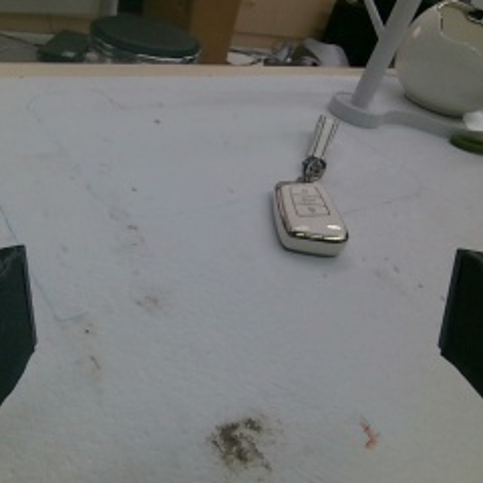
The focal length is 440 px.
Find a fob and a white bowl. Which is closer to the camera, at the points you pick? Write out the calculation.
Fob: pixel (310, 224), depth ≈ 26.1 cm
White bowl: pixel (455, 65), depth ≈ 45.8 cm
Depths: 26.1 < 45.8
Closer to the camera: fob
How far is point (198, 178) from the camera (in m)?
0.304
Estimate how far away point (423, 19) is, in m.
0.483
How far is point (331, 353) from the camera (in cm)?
20.7
